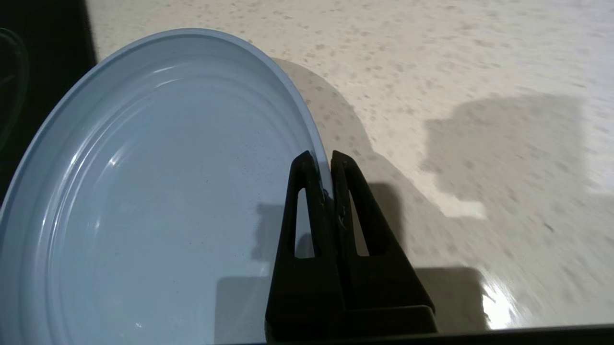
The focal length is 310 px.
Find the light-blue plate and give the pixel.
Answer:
(158, 191)

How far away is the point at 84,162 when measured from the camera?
0.191m

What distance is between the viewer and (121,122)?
0.188 m

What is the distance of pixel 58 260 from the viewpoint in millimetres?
181
